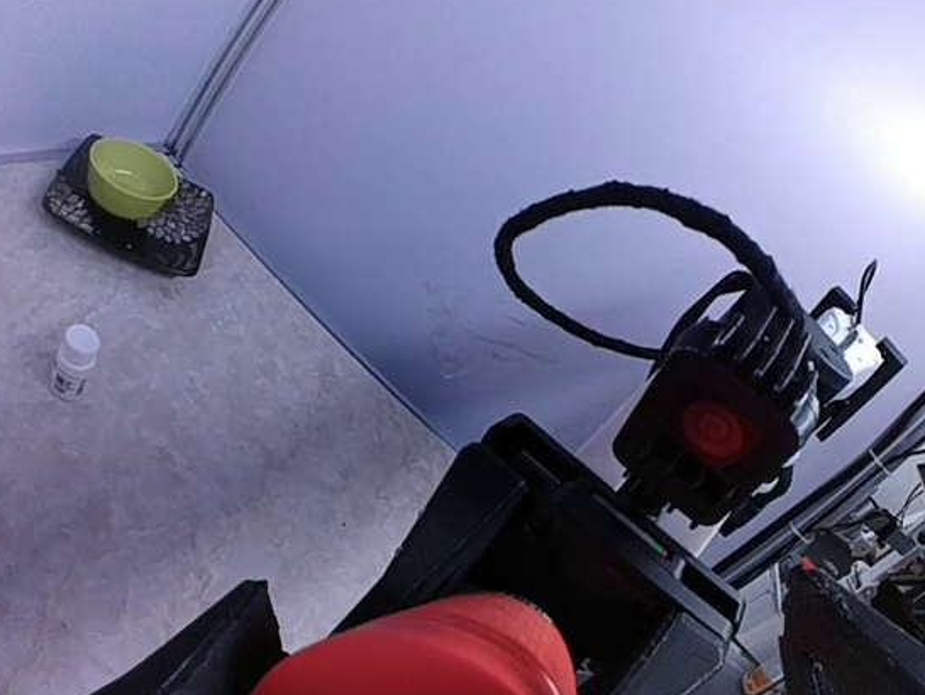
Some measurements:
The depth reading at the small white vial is 35.9 centimeters.
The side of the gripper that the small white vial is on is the left.
